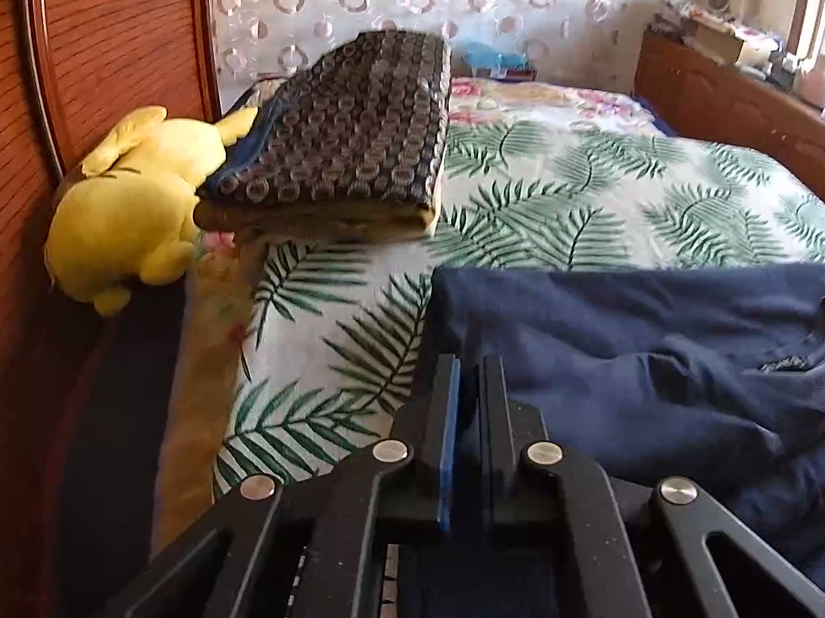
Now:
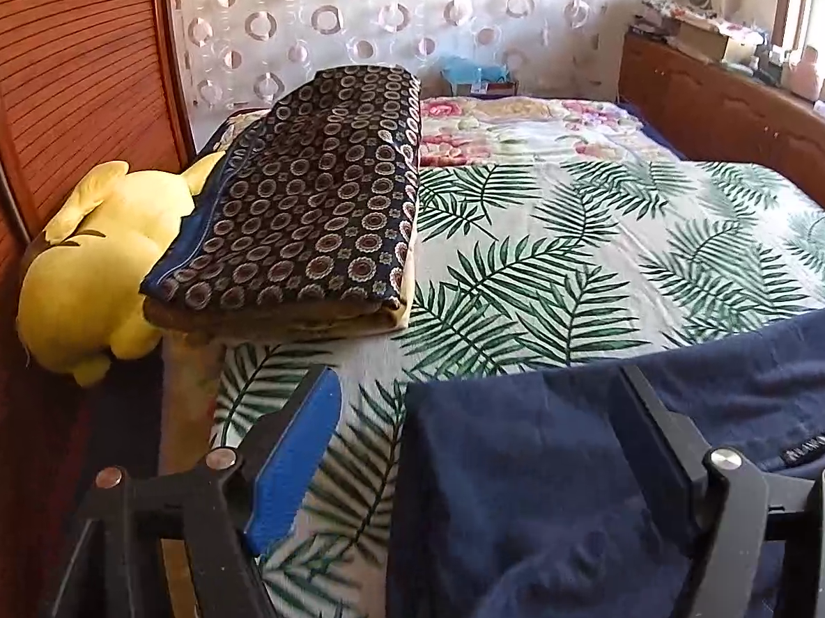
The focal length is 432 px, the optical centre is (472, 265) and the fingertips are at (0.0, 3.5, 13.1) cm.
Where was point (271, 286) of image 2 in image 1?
[324, 183]
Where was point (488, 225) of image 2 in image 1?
[505, 168]
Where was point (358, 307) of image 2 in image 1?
[395, 208]
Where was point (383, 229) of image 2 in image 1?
[420, 149]
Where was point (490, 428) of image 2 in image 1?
[502, 309]
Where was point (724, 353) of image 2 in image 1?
[711, 279]
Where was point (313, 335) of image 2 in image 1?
[351, 235]
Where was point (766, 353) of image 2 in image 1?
[750, 286]
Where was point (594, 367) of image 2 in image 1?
[591, 274]
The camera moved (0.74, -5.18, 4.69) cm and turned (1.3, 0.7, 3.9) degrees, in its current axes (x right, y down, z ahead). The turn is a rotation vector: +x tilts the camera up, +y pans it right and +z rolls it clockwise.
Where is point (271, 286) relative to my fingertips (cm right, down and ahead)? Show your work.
Match in image 1: (324, 183)
Lens distortion: too large to triangulate
Depth by eye ~ 21.7 cm
Right of the camera ~ -11.0 cm
Down from the camera ~ 1.1 cm
From the fingertips = (right, down, depth) - fingertips = (-11.0, 1.1, 21.7) - (0.0, 3.5, 13.1) = (-11.0, -2.4, 8.6) cm
If I closed now, would that point be between the fingertips? no
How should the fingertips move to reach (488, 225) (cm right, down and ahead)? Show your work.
Match in image 1: (505, 168)
Lens distortion: small
Without the rotation = (505, 168) rotated by (-1.3, -0.7, -3.9) degrees = (493, 176)
Parallax in y = 176 - 225 = -49 px
Pixels from centre = 176 - 265 = -89 px
Depth = (focal length * move down - pixels from centre * move ahead) / parallax = (432 * (-5.18) - (-89) * 4.69) / (-49) = (-2237.76 - (-417.41)) / (-49) = -1820.35 / (-49) = 37.1 cm
Right of the camera = (x - centre x) * depth / focal length = (488 - 472) * 37.1 / 432 = 1.4 cm
Down from the camera = (y - centre y) * depth / focal length = (225 - 265) * 37.1 / 432 = -3.4 cm
From the fingertips = (right, down, depth) - fingertips = (1.4, -3.4, 37.1) - (0.0, 3.5, 13.1) = (1.4, -6.9, 24.0) cm
If I closed now, would that point be between the fingertips? no
